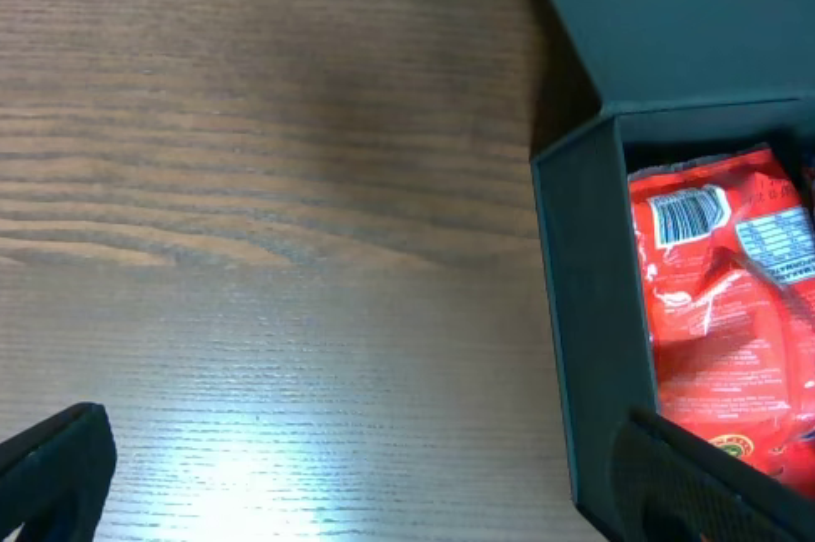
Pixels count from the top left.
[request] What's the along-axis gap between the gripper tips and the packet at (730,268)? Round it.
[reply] About 13 cm, forward only.
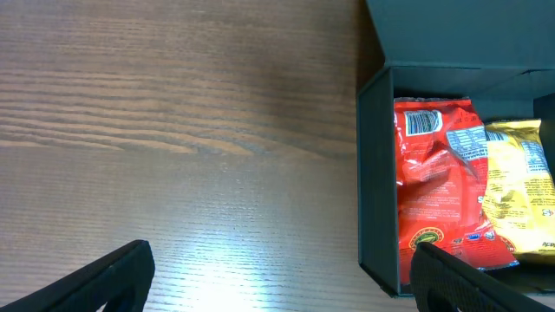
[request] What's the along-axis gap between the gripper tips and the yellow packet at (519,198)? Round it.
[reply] About 14 cm, forward only.
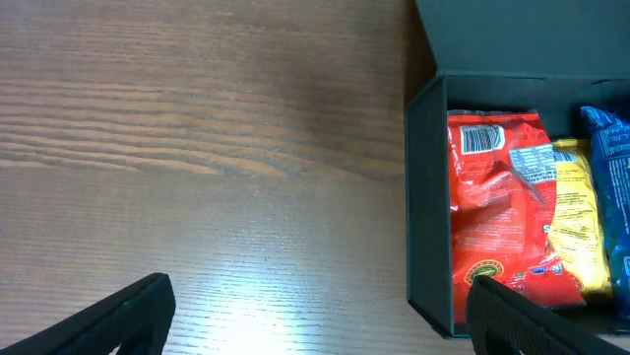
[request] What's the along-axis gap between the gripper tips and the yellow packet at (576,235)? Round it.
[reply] About 14 cm, forward only.
